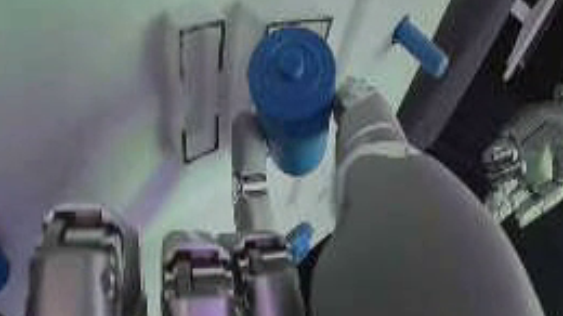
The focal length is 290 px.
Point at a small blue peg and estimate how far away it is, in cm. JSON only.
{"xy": [421, 42], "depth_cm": 19.0}
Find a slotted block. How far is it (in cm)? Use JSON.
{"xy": [202, 81], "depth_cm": 11.1}
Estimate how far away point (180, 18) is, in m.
0.096
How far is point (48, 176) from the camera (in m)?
0.088
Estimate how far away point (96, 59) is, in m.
0.081
